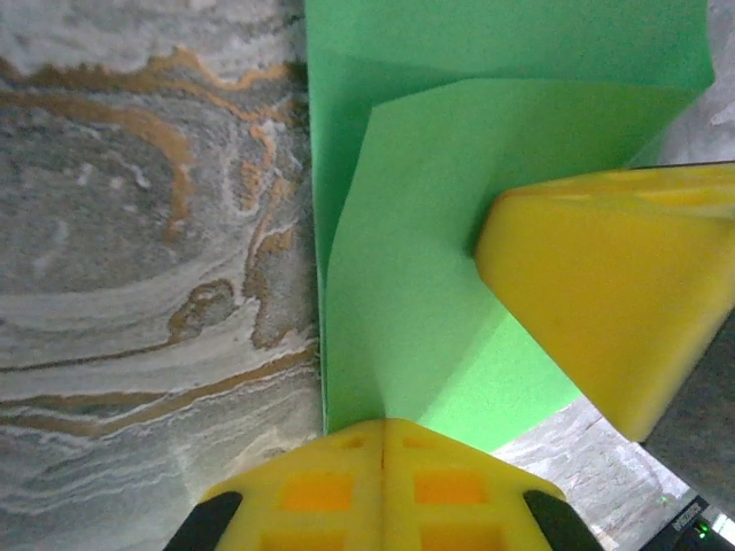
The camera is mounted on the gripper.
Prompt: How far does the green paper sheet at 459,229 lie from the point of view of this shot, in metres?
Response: About 0.081 m.

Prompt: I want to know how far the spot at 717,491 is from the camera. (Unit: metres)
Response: Its depth is about 0.063 m.

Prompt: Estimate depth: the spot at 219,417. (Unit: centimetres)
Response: That's 6.9 cm.

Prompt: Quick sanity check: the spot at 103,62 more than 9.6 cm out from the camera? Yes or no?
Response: no

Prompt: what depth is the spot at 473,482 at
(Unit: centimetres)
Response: I'd estimate 6.8 cm.

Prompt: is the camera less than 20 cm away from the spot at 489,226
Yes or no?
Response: yes

